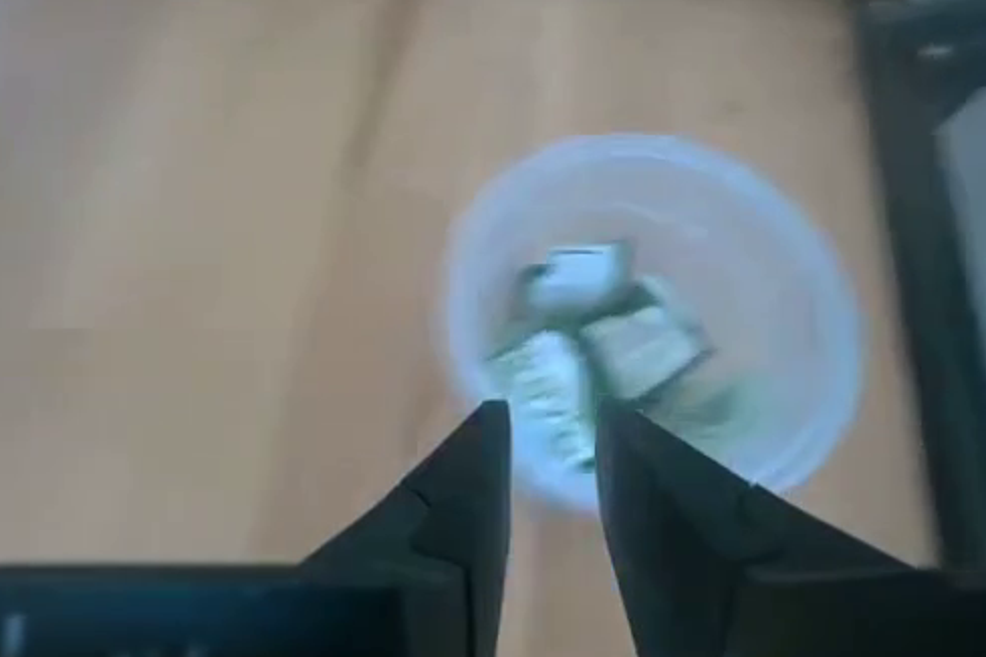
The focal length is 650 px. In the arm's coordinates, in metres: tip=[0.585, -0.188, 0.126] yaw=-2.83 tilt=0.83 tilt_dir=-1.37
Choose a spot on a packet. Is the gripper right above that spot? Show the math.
Packet: pixel (547, 393)
Spot straight below the gripper: (469, 554)
Offset right in the image ≈ 0.013 m
Offset up in the image ≈ 0.030 m
Image right, in the arm's axes = (cos(yaw), sin(yaw)) = (cos(-2.83), sin(-2.83)) = (-0.952, -0.307)
Image up, in the arm's axes = (-sin(yaw), cos(yaw)) = (0.307, -0.952)
Move = offset right × image right + offset up × image up = 0.013 × (-0.952, -0.307) + 0.030 × (0.307, -0.952) = (-0.003, -0.033) m
Target = tip + move = (0.585, -0.188) + (-0.003, -0.033) = (0.582, -0.221) m
Distance to move = √((-0.003)² + (-0.033)²) = 0.033 m
Lined up (within 0.02 m)? 0.033 ≥ 0.02, so no
